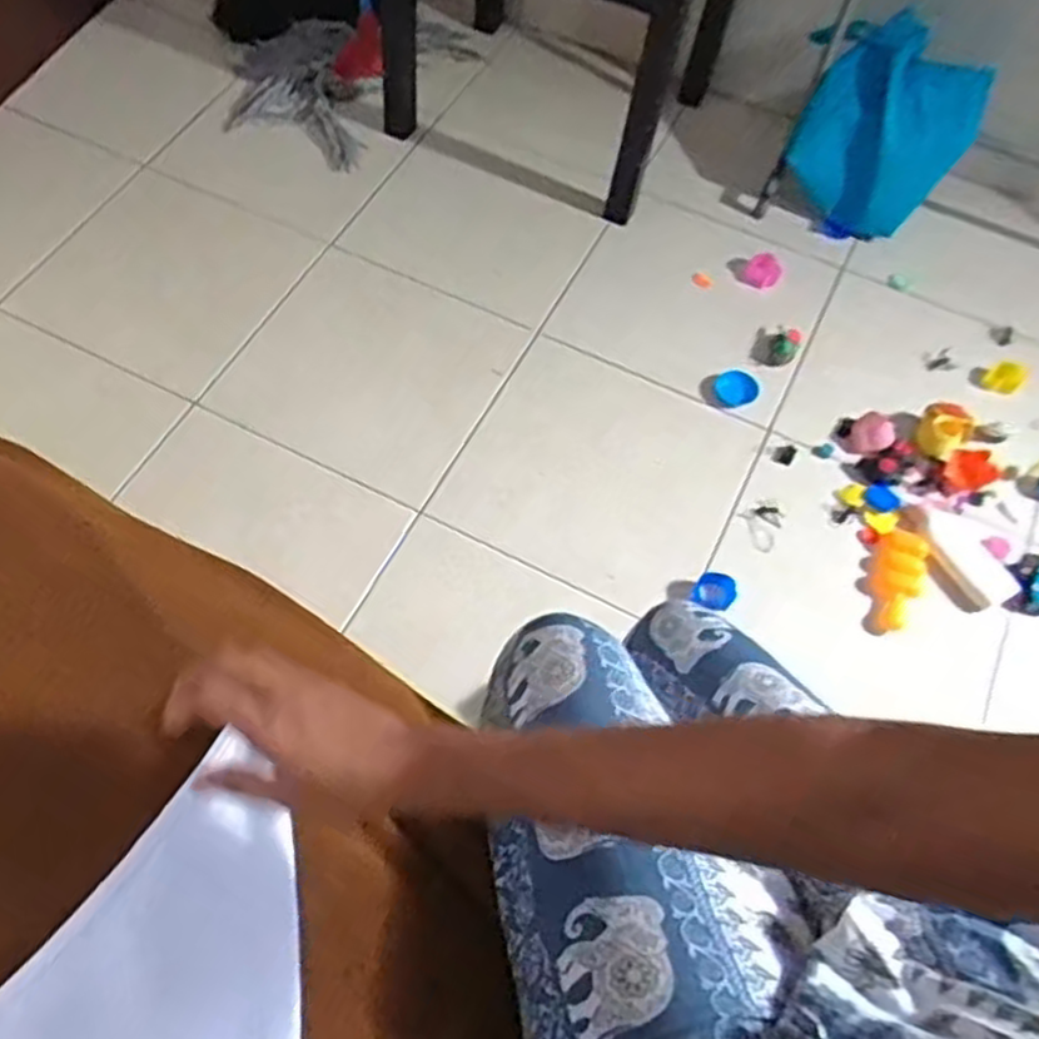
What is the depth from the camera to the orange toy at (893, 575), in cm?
130.4
